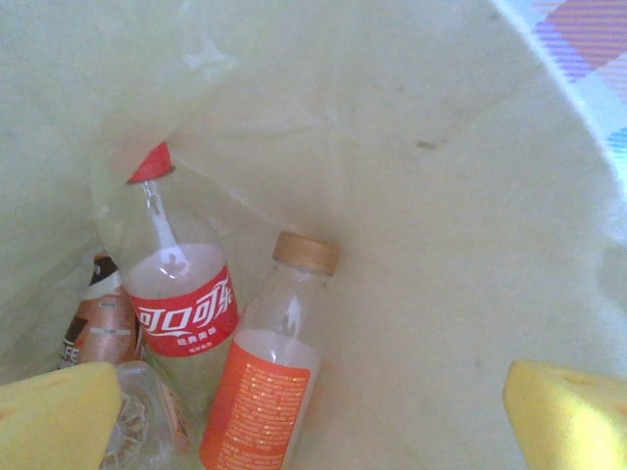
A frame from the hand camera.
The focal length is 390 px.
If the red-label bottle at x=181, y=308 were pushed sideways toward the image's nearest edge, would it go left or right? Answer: left
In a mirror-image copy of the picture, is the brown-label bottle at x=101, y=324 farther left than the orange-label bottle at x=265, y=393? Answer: no
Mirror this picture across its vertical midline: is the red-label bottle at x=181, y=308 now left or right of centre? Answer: right
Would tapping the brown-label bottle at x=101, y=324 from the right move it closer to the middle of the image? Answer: no
